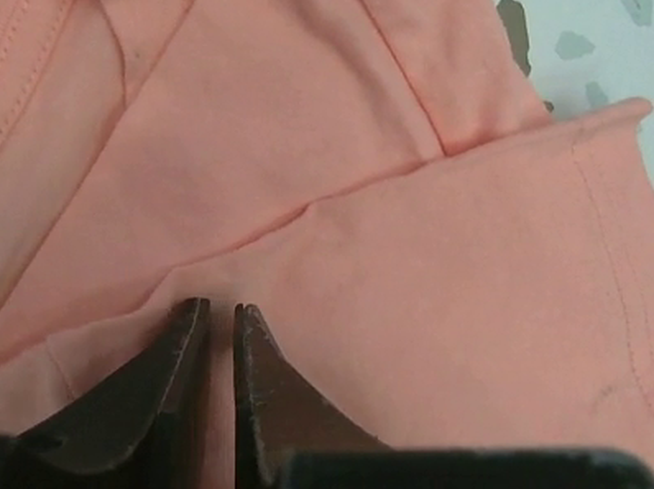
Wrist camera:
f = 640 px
To find the pink cloth at pixel (207, 68) in a copy of this photo flipped top-to-bottom, should you look on the left or right?
Answer: left
Someone sees this photo directly on a screen. Which half, left or right, should they look at to find the part of the pink cloth at pixel (207, 68)?
Answer: left
